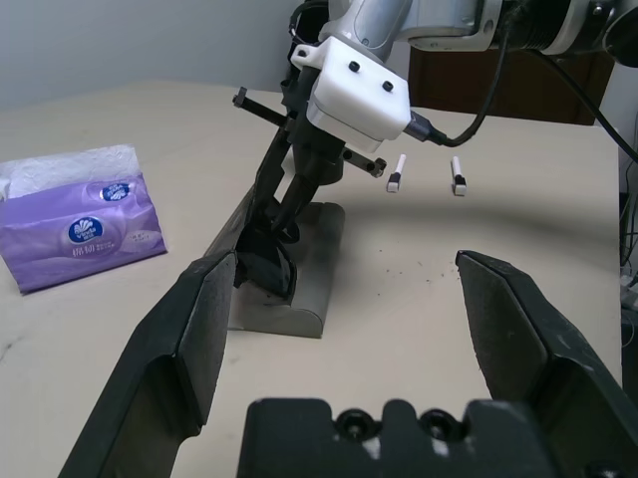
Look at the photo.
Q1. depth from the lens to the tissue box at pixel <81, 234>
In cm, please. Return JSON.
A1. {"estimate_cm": 31.8}

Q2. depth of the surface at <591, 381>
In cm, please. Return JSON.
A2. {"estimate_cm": 7.0}

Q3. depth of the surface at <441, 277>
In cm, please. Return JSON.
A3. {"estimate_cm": 32.1}

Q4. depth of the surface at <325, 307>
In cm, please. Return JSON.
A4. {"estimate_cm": 27.6}

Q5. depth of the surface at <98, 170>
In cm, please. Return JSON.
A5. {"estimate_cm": 34.7}

